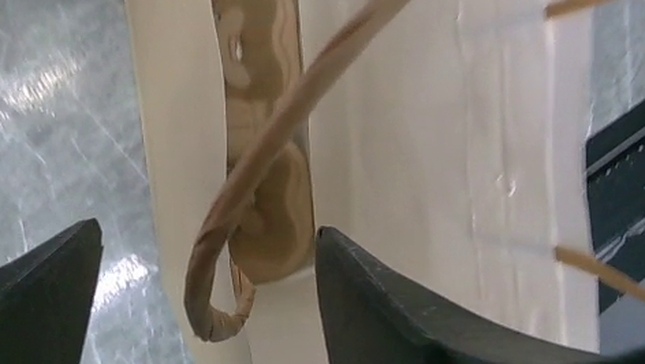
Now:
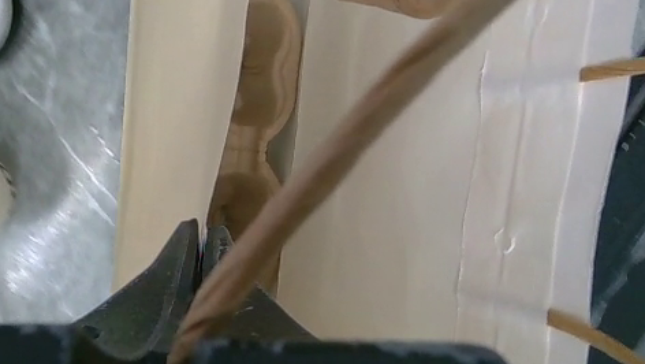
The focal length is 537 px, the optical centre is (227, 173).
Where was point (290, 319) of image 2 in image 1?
on the gripper
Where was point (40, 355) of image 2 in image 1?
on the gripper
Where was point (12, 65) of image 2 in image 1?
out of view
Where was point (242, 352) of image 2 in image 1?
on the gripper
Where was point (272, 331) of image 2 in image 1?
on the gripper
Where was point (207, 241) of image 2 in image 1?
on the gripper
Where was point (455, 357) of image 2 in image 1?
on the gripper
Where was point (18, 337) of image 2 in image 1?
on the gripper
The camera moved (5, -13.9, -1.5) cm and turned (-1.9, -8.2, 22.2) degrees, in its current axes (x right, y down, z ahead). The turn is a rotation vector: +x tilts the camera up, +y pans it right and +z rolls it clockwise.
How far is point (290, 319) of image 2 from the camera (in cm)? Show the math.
Same point in image 1: it moves with the camera, so can't triangulate
Estimated depth ≈ 8.4 cm
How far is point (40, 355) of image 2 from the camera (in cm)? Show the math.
Same point in image 1: it moves with the camera, so can't triangulate
Estimated depth ≈ 3.3 cm
